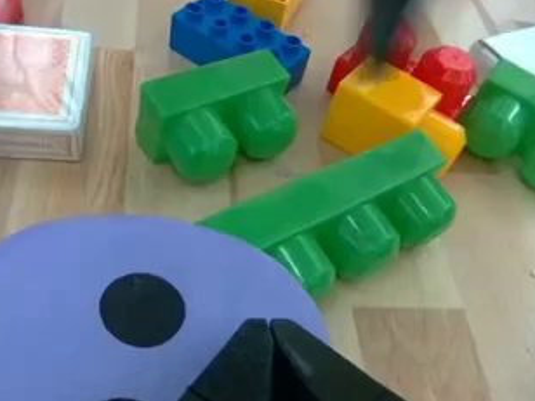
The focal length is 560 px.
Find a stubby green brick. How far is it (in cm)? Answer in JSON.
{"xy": [217, 111], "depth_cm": 22.9}
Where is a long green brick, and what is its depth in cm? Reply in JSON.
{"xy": [346, 219], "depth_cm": 20.3}
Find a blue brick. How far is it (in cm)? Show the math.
Pixel: (237, 35)
Edge pixels: (173, 18), (307, 59)
Span in the image = √((307 - 173)² + (59 - 18)²) = 140 px
True span ≈ 6.8 cm
Distance = focal length · true span / span in the image = 560 · 6.8 / 140 = 27.2 cm
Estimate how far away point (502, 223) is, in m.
0.25
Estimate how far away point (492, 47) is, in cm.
29.2
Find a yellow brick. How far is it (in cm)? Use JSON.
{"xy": [389, 108], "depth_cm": 24.1}
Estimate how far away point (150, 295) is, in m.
0.11
